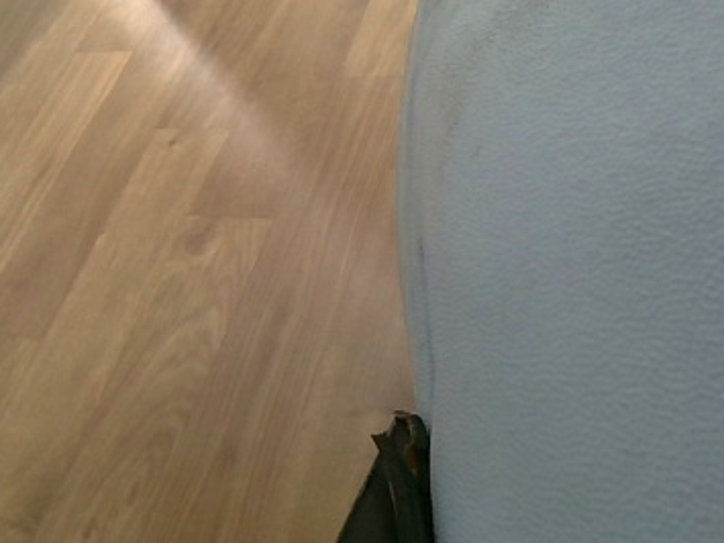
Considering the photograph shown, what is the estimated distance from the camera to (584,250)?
0.071m

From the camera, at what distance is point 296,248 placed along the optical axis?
0.840m

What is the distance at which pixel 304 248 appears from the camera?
32.91 inches

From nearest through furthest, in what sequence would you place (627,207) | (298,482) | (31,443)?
(627,207)
(298,482)
(31,443)

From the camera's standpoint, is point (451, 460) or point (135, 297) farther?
point (135, 297)

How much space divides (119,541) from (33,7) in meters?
0.995

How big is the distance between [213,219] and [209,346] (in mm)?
165

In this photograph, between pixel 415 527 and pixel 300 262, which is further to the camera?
pixel 300 262

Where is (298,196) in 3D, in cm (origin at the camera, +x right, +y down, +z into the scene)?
(-6.8, -8.0, 88.0)

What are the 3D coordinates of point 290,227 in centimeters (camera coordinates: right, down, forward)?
(-7.5, -4.6, 86.1)

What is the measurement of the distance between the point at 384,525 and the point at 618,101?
0.142 feet

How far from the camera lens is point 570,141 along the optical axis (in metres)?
0.075

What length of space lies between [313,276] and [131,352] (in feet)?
0.710

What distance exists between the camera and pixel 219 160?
0.964 meters

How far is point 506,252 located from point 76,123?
1.149 metres

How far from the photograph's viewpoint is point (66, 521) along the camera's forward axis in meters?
0.769

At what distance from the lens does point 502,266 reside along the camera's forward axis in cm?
7.7

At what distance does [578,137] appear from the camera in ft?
0.243

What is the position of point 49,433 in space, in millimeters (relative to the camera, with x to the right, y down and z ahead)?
(-322, 167, 839)

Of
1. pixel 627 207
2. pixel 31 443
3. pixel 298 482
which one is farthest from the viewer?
pixel 31 443

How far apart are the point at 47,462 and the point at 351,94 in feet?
1.680

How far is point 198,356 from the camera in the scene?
81.7cm

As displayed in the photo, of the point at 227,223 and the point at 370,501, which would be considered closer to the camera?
the point at 370,501
